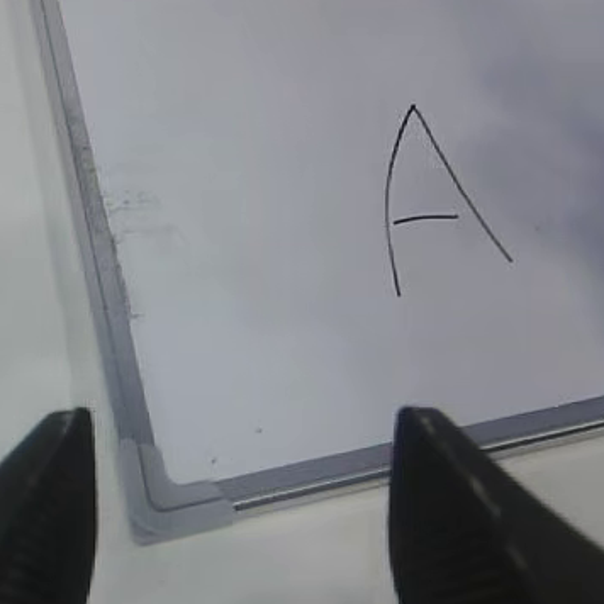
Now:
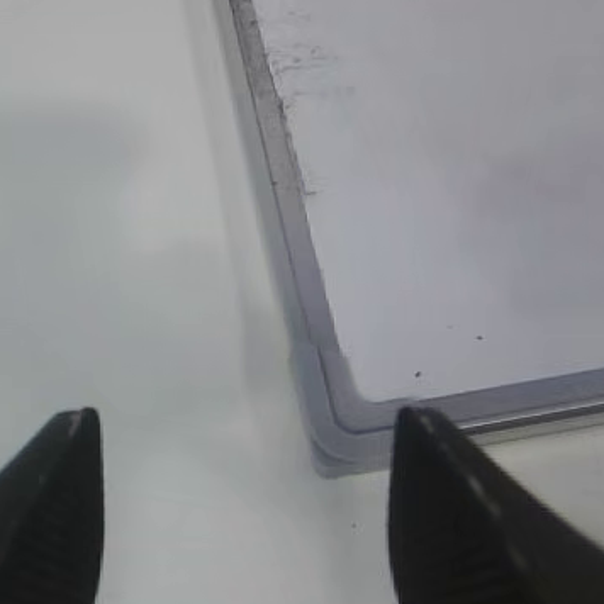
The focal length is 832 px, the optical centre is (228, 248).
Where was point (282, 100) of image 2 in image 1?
[114, 237]
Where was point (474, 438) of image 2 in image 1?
[254, 510]
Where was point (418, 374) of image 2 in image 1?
[214, 460]
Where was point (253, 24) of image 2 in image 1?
[92, 171]
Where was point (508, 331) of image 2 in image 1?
[282, 425]
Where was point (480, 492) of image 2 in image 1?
on the gripper
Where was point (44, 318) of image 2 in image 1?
out of view
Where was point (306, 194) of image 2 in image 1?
[132, 316]
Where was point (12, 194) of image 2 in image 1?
out of view
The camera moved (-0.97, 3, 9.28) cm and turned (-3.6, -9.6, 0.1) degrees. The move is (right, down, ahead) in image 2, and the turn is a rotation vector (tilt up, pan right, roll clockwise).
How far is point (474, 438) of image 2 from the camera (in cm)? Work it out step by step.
Match in image 1: (254, 510)
Lens distortion: small
Corrected for the turn = (254, 510) rotated by (3.6, 9.6, -0.1) degrees = (394, 458)
Parallax in x = 394 − 474 = -80 px
Pixels from centre = 394 − 228 = 166 px
Depth = (focal length × move right − pixels from centre × move ahead) / parallax = (832 × (-0.97) − 166 × 9.28) / (-80) = (-807.04 − 1540.48) / (-80) = -2347.52 / (-80) = 29.3 cm
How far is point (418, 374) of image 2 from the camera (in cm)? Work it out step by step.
Match in image 1: (214, 460)
Lens distortion: small
Corrected for the turn = (214, 460) rotated by (3.6, 9.6, -0.1) degrees = (354, 407)
Parallax in x = 354 − 418 = -64 px
Pixels from centre = 354 − 228 = 126 px
Depth = (focal length × move right − pixels from centre × move ahead) / parallax = (832 × (-0.97) − 126 × 9.28) / (-64) = (-807.04 − 1169.28) / (-64) = -1976.32 / (-64) = 30.9 cm
